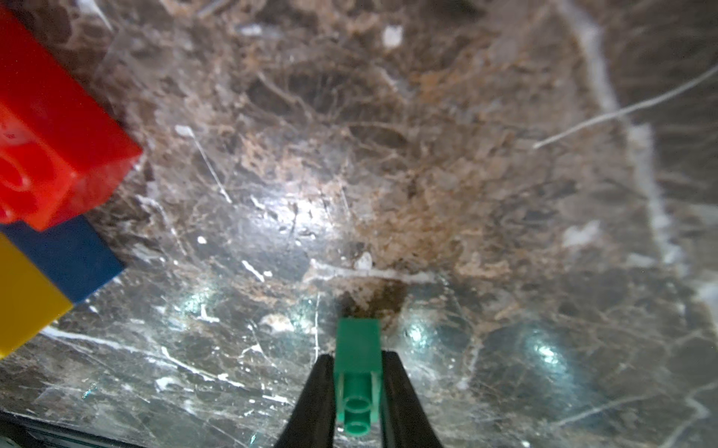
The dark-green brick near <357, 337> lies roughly 0.015 m from the fingertips.
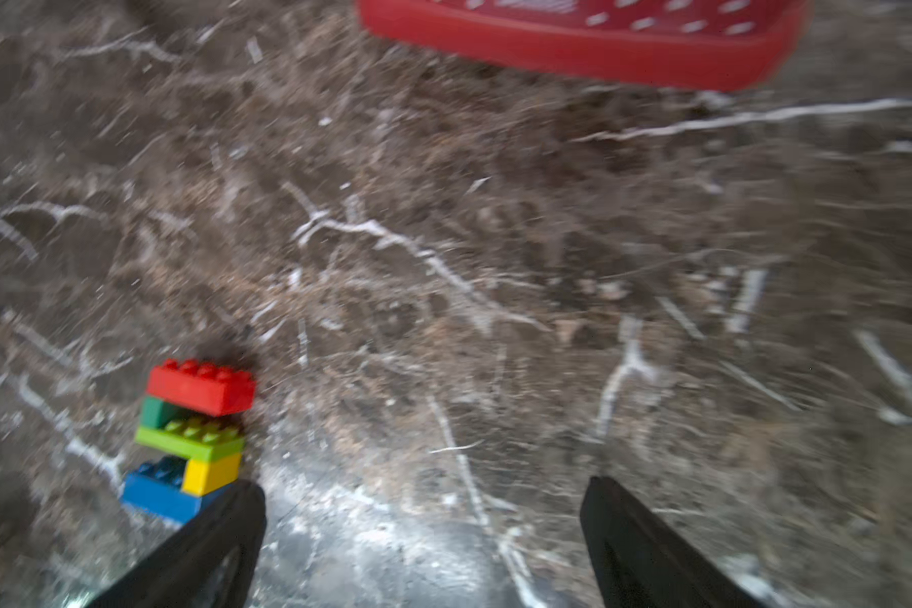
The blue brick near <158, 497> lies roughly 0.232 m from the fingertips.
